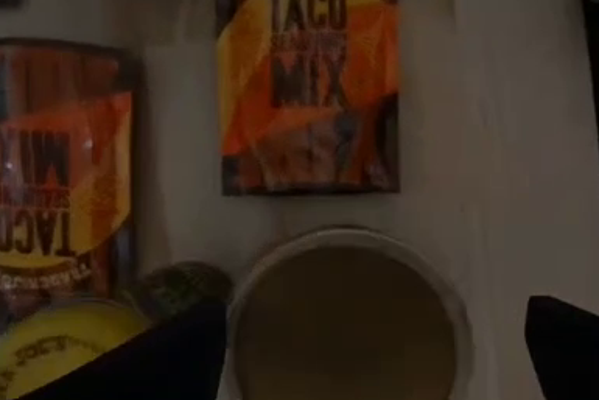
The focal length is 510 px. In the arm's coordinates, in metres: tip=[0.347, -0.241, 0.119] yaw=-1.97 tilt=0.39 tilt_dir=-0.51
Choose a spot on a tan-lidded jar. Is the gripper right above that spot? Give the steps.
Tan-lidded jar: at (346, 347)
Going straight down, the gripper lands at: (377, 320)
Gap right in the picture ≈ -0.007 m
Gap up in the picture ≈ -0.006 m
Picture right, in the arm's axes = (cos(yaw), sin(yaw)) = (cos(-1.97), sin(-1.97)) = (-0.389, -0.921)
Picture up, in the arm's axes = (-sin(yaw), cos(yaw)) = (0.921, -0.389)
Move = gap right × picture right + gap up × picture up = -0.007 × (-0.389, -0.921) + (-0.006) × (0.921, -0.389) = (-0.003, 0.009) m
New position = tip + move = (0.347, -0.241) + (-0.003, 0.009) = (0.344, -0.232) m
Length of the move = √((-0.003)² + 0.009²) = 0.009 m
Lined up (within 0.02 m)? 0.009 < 0.02, so yes
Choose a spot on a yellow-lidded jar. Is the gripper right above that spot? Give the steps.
Yellow-lidded jar: at (50, 363)
Going straight down, the gripper lands at: (377, 320)
Gap right in the picture ≈ -0.075 m
Gap up in the picture ≈ -0.010 m
Picture right, in the arm's axes = (cos(yaw), sin(yaw)) = (cos(-1.97), sin(-1.97)) = (-0.389, -0.921)
Picture up, in the arm's axes = (-sin(yaw), cos(yaw)) = (0.921, -0.389)
Move = gap right × picture right + gap up × picture up = -0.075 × (-0.389, -0.921) + (-0.010) × (0.921, -0.389) = (0.020, 0.073) m
New position = tip + move = (0.347, -0.241) + (0.020, 0.073) = (0.367, -0.168) m
Length of the move = √(0.020² + 0.073²) = 0.076 m
Lined up (within 0.02 m)? 0.076 ≥ 0.02, so no
